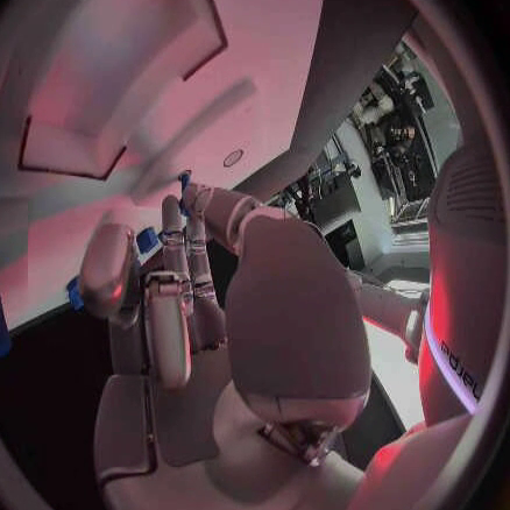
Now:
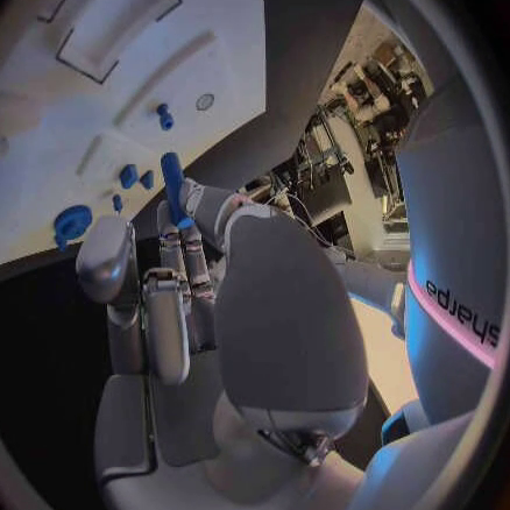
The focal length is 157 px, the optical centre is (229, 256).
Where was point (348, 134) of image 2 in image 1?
[355, 139]
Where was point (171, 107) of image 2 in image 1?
[195, 170]
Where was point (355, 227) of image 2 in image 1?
[365, 234]
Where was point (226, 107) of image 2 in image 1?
[253, 156]
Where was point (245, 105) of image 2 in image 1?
[271, 149]
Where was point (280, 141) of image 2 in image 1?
[296, 167]
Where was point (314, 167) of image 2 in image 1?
[323, 176]
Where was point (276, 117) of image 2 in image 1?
[297, 150]
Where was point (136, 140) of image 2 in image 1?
[154, 206]
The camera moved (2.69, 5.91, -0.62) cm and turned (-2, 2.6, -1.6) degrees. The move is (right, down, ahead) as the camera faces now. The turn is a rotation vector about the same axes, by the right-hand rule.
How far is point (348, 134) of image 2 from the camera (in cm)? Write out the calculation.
Same point in image 1: (355, 139)
Lens distortion: too large to triangulate
Depth ≈ 207.7 cm
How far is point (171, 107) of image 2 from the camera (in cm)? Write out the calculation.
Same point in image 1: (195, 170)
Lens distortion: too large to triangulate
Depth ≈ 12.8 cm
